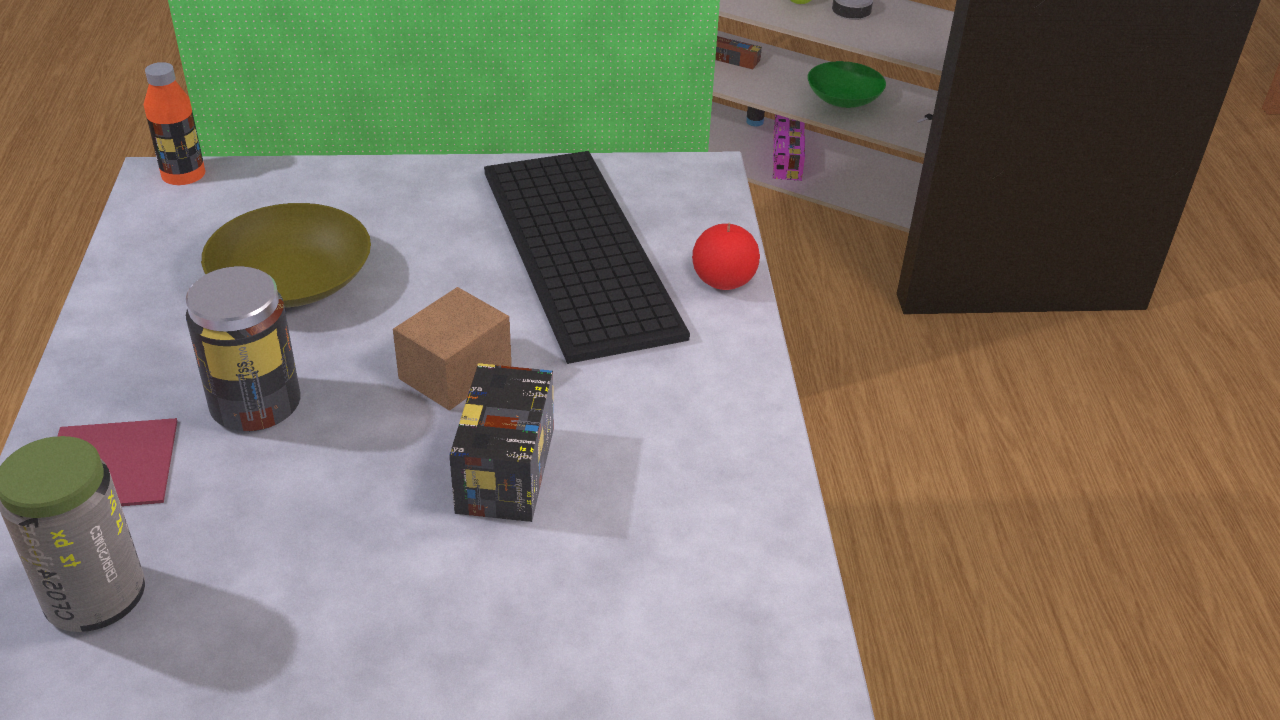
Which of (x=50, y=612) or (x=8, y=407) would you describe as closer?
(x=50, y=612)

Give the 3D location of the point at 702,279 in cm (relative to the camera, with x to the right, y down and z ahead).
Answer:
(6.6, -8.6, 138.9)

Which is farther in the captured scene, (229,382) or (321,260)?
(321,260)

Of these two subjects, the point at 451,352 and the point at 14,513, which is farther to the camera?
the point at 451,352

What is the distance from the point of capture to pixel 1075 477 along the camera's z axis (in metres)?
2.350

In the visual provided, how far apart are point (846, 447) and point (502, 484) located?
1365mm

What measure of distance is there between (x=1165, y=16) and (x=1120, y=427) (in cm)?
74.7

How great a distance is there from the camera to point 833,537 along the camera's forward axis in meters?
2.224

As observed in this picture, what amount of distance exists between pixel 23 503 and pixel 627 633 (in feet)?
1.528

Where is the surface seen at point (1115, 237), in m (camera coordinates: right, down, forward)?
(0.943, -0.243, 2.590)

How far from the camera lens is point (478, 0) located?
1.826 metres

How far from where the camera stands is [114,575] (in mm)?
1019

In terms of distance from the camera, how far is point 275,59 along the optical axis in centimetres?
186.3

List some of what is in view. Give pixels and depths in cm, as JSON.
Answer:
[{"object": "bowl", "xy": [293, 248], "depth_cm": 142.8}, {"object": "box", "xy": [502, 442], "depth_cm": 111.4}]

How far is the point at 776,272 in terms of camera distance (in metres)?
2.783

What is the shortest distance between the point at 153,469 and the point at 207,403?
0.081 meters

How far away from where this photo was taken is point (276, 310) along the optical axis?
116.6 cm

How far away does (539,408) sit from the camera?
114.7 centimetres
